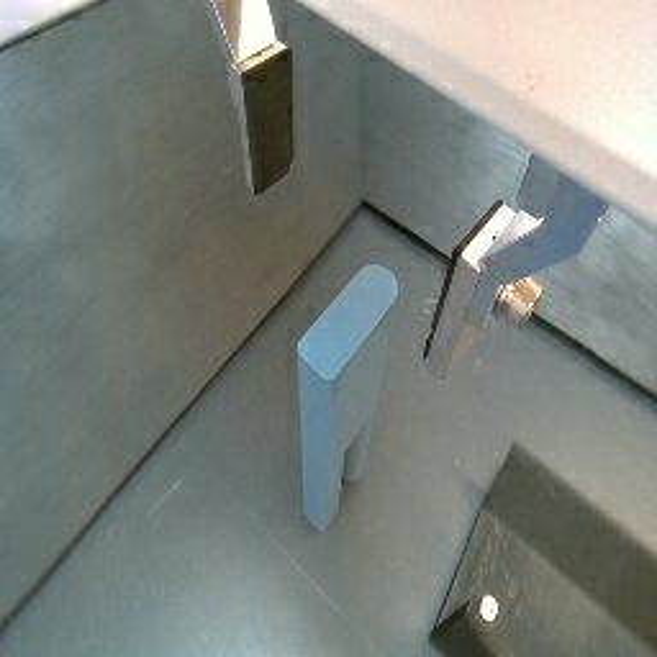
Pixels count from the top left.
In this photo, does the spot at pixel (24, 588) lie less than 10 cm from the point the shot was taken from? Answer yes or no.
no
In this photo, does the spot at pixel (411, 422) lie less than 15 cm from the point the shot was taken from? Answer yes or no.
no
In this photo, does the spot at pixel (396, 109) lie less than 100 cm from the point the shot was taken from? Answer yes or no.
yes
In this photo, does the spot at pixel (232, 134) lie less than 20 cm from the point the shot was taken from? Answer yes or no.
no
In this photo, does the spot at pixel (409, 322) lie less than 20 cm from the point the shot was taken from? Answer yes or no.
no
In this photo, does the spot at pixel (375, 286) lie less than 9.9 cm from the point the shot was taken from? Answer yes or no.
no
